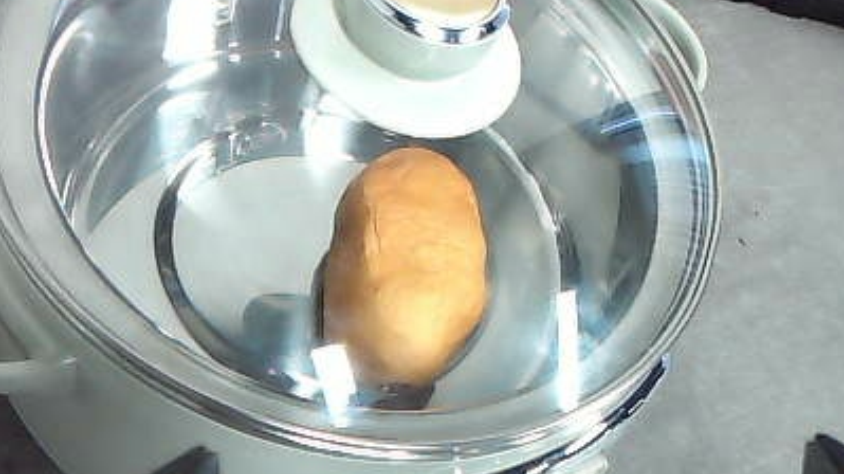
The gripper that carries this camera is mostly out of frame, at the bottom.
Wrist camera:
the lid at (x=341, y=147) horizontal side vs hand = Left.
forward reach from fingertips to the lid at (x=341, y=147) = 31 cm.
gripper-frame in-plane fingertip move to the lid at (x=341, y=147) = 8 cm left, 4 cm down.
